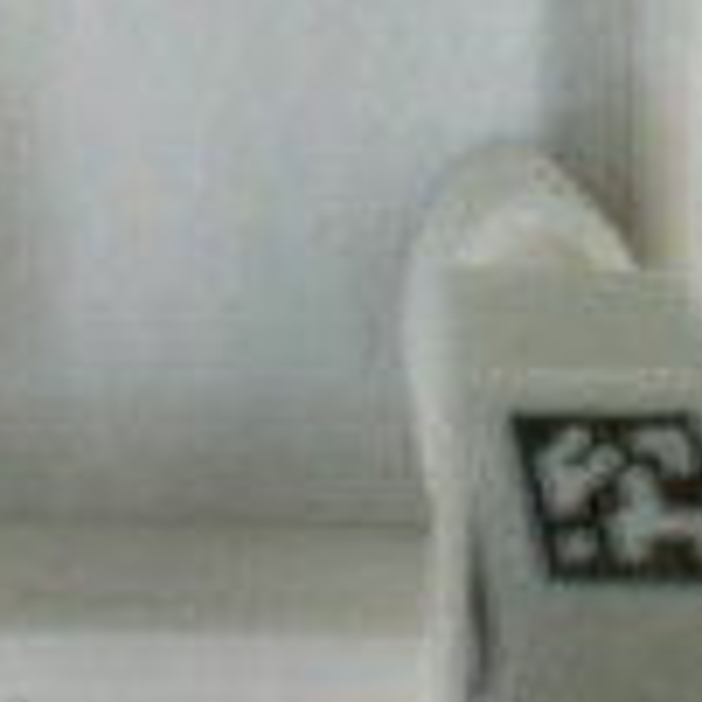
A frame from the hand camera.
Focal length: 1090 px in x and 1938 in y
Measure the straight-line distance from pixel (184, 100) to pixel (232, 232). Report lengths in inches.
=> It comes to 0.5 in.
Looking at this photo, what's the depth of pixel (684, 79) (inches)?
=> 5.8 in from the camera.
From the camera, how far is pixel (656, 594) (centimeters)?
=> Roughly 9.3 cm from the viewpoint.
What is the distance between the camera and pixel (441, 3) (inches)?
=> Approximately 6.5 in.
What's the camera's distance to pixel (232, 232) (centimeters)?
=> About 16.8 cm.
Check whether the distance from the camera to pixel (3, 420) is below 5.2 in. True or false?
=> false
